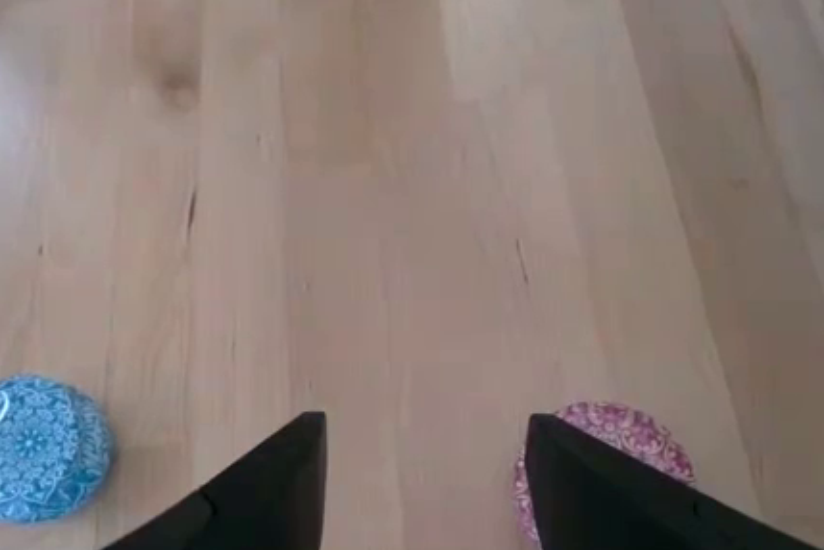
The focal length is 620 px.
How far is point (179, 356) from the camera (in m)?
0.302
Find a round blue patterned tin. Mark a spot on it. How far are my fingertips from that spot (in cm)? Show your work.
Where the fingertips would meet: pixel (436, 440), depth ≈ 10.9 cm
Round blue patterned tin: pixel (29, 450), depth ≈ 25.5 cm
Forward = object depth − fingertip depth = 25.5 − 10.9 = 14.6 cm
Right of the fingertips ≈ -15.3 cm
Down from the fingertips ≈ 3.0 cm
Total distance = √(forward² + right² + down²) = √(14.6² + (-15.3)² + 3.0²) = 21.4 cm
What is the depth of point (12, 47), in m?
0.391
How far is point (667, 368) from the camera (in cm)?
26.3
